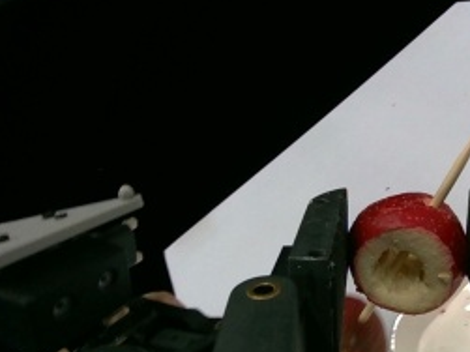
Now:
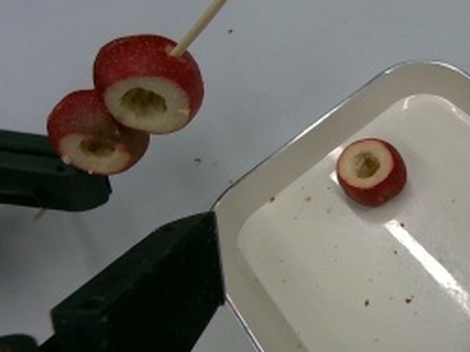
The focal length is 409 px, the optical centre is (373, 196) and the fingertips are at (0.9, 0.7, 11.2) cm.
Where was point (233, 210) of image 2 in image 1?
[410, 328]
